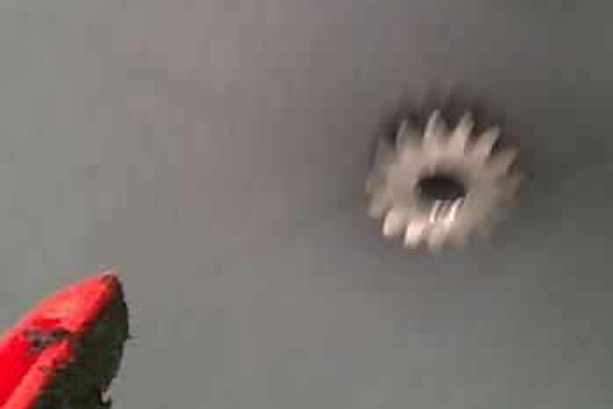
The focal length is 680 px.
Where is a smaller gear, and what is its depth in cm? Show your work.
Position in the image: (443, 185)
Edge pixels: (370, 176), (519, 185)
Apparent span = √((519 - 370)² + (185 - 176)²) = 149 px
Real span ≈ 4.3 cm
Depth = focal length · real span / apparent span = 680 · 4.3 / 149 = 19.6 cm
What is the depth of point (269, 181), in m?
0.223
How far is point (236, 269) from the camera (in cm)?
24.0
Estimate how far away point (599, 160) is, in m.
0.214
